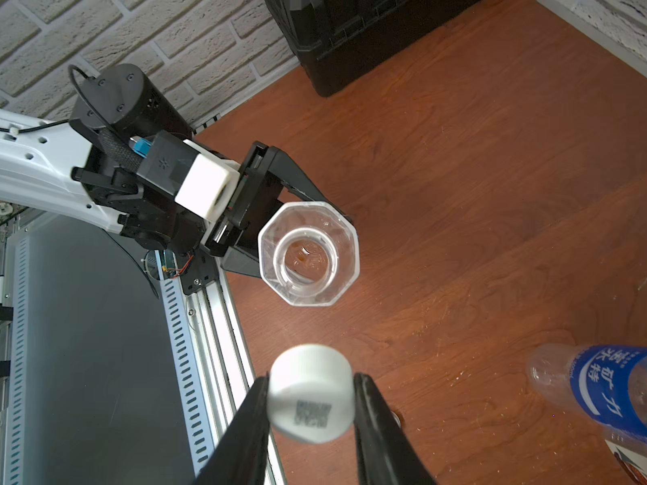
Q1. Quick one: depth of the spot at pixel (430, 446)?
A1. Roughly 34.6 cm.

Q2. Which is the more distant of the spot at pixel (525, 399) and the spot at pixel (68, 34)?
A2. The farther one is the spot at pixel (68, 34).

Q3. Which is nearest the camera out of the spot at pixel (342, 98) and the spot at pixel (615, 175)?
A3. It's the spot at pixel (615, 175).

